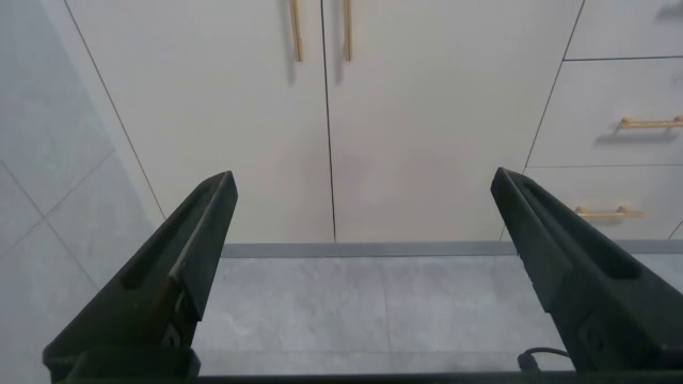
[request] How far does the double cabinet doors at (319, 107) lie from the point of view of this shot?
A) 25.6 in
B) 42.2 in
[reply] A
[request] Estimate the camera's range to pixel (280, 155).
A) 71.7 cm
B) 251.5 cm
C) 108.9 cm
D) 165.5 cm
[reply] A
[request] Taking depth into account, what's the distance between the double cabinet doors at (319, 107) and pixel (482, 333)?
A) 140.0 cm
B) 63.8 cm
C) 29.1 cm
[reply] B
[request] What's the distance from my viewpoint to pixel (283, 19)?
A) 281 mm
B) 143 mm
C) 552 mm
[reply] C
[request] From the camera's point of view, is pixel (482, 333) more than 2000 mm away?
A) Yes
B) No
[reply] B
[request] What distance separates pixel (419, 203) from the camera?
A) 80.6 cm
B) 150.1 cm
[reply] A
